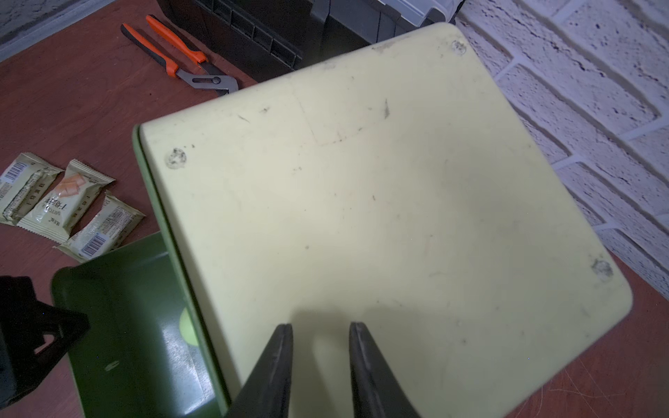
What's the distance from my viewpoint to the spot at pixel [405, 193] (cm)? 12.2 centimetres.
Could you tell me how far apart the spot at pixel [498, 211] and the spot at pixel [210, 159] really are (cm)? 15.2 centimetres.
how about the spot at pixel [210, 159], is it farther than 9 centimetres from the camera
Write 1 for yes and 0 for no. 1
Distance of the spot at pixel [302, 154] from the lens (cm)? 12.0 centimetres.
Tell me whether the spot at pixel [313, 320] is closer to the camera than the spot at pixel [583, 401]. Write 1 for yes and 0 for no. 1
